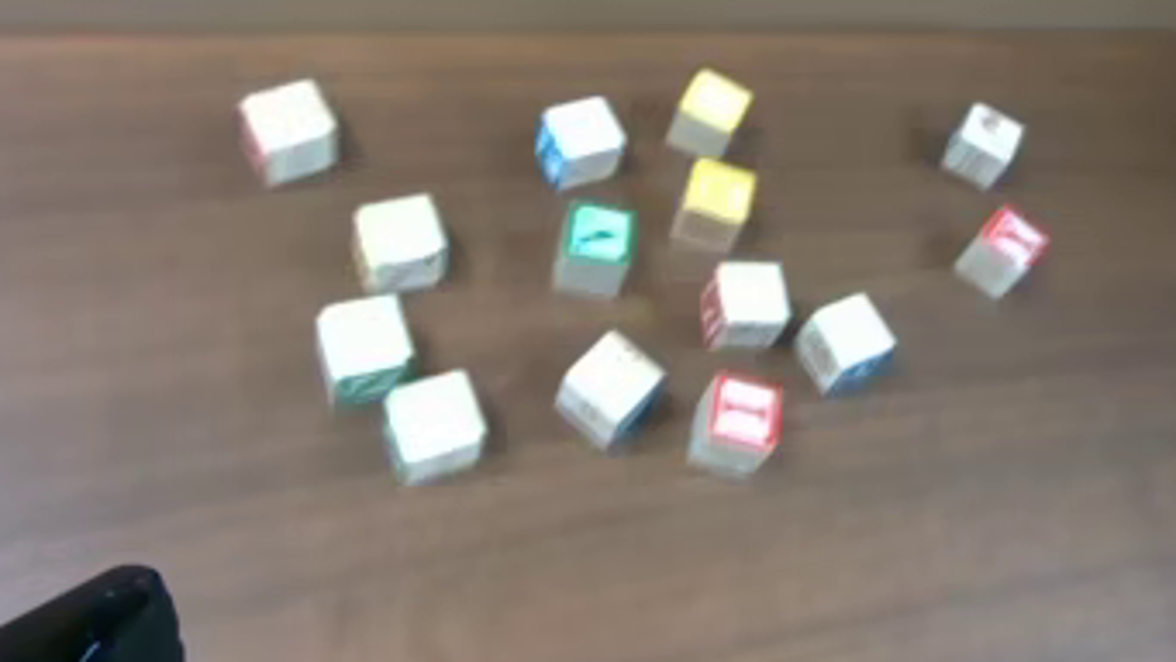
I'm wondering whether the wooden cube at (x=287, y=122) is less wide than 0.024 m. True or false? false
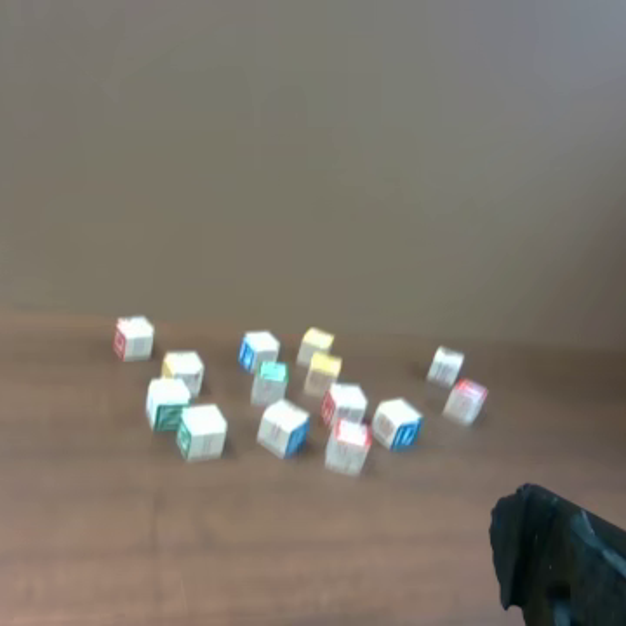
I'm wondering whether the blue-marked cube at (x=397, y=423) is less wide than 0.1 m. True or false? true
